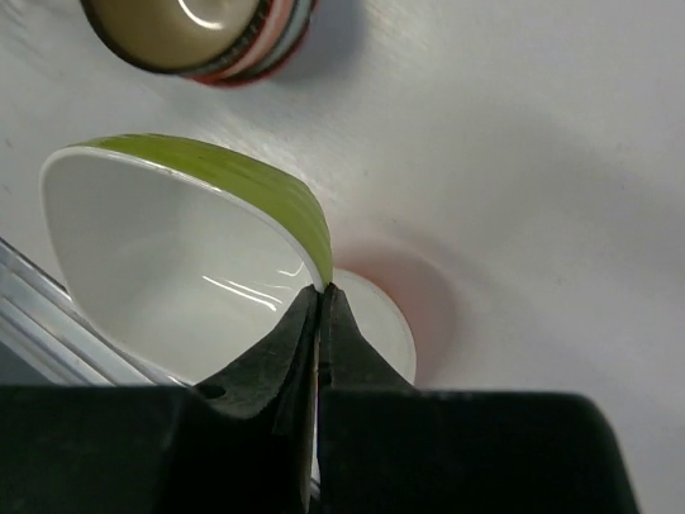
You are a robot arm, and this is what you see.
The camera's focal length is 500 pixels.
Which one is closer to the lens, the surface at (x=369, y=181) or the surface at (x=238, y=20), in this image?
surface at (x=238, y=20)
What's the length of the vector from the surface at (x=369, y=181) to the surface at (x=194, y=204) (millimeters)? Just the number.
177
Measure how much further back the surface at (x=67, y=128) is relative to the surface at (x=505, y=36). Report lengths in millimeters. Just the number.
97
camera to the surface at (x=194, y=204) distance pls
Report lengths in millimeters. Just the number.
192
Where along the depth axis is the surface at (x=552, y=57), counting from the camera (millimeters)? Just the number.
301
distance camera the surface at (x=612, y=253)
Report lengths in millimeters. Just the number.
319
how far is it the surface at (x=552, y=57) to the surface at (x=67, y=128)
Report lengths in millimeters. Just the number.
370
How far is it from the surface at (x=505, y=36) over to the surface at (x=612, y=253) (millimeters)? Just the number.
154
